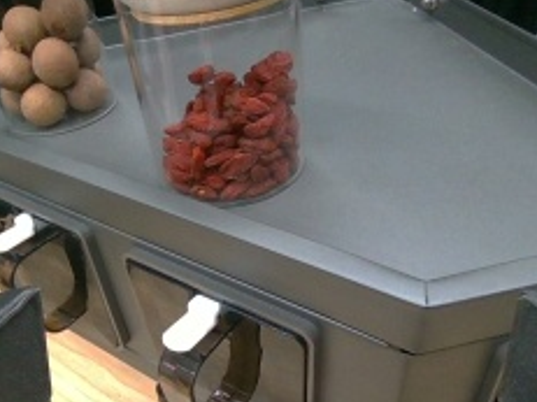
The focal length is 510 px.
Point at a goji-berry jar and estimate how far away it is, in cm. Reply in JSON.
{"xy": [210, 42], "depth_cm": 16.1}
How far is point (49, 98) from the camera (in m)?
0.26
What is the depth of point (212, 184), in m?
0.20
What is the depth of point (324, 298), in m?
0.15
